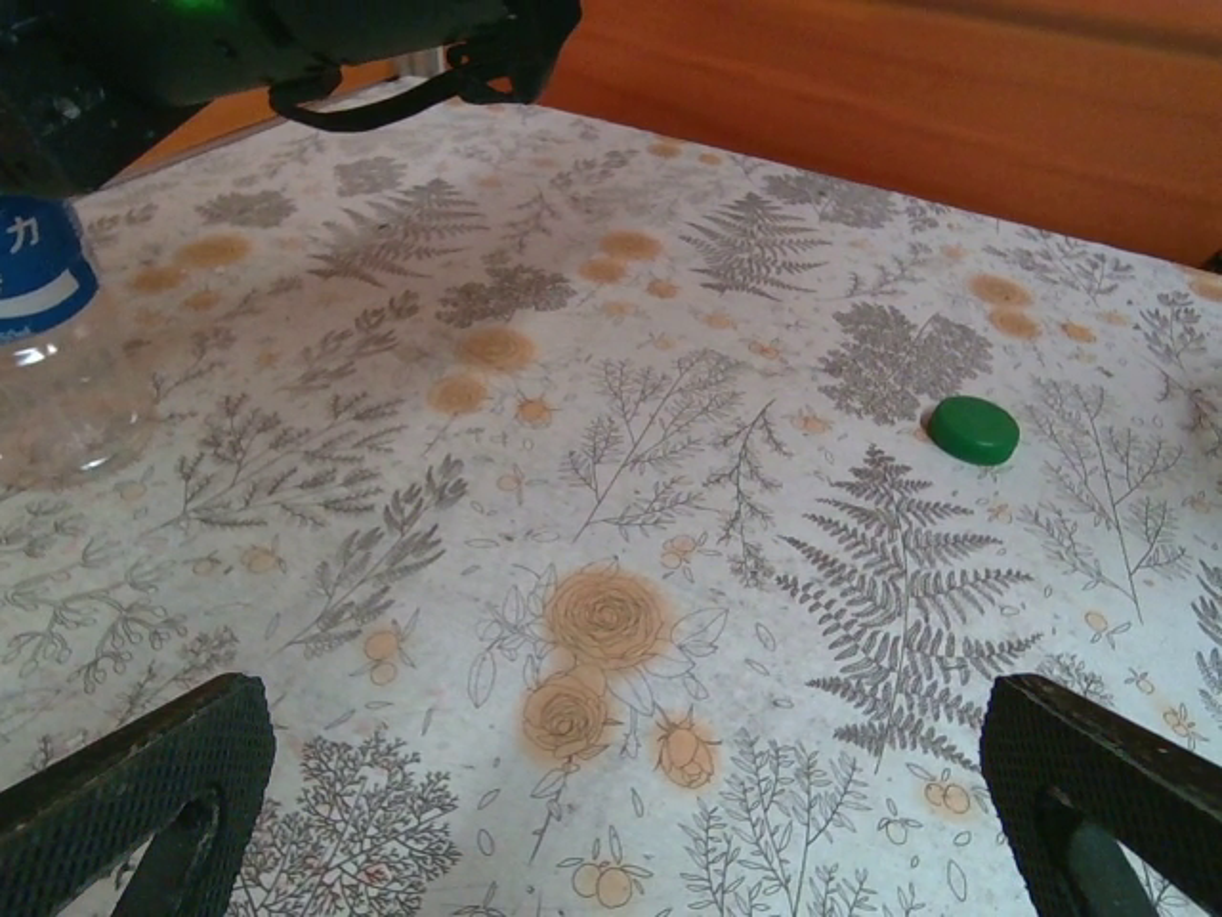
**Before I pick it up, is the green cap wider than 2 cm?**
yes

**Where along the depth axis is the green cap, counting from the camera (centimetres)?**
~34.6 cm

